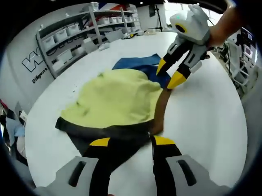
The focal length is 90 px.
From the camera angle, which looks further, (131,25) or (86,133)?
(131,25)

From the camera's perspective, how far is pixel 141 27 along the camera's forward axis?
144.34 inches

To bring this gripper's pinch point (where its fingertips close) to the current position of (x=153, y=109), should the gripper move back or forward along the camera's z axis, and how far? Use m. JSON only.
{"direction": "forward", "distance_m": 0.041}

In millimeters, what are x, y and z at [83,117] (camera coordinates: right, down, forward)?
(-116, 46, 177)

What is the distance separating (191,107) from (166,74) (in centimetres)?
11.0

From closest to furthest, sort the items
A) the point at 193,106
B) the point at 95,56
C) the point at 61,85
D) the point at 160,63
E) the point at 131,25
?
1. the point at 193,106
2. the point at 160,63
3. the point at 61,85
4. the point at 95,56
5. the point at 131,25

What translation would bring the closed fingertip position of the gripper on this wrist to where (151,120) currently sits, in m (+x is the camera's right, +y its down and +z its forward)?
(0.036, -0.010, 0.026)

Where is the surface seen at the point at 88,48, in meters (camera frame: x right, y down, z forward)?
(-1.045, -1.164, 1.603)

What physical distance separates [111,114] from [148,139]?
9.0cm

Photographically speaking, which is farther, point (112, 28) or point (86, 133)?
point (112, 28)

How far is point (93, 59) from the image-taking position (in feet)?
1.80

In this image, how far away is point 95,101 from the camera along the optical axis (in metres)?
0.20

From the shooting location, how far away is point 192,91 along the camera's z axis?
0.579ft

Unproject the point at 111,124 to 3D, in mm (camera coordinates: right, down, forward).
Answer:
(-41, 50, 158)

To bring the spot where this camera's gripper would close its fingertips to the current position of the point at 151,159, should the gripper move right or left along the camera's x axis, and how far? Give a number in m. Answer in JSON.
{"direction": "right", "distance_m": 0.032}

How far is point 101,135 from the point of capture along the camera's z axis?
13.4 cm

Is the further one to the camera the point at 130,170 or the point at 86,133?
the point at 86,133

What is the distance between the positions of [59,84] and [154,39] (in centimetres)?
88.1

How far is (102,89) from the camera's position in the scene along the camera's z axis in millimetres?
195

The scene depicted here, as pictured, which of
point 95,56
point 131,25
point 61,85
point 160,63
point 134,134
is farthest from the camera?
point 131,25

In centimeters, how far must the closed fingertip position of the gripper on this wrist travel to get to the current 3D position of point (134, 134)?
1.0

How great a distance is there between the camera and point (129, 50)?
0.50 meters

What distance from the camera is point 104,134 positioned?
0.13 metres

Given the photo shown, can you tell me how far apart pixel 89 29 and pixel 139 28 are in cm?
329.3

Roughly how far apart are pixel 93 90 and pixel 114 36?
1.43 meters

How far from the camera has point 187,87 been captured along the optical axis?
0.19 metres

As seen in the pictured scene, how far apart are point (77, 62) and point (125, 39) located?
66.4 cm
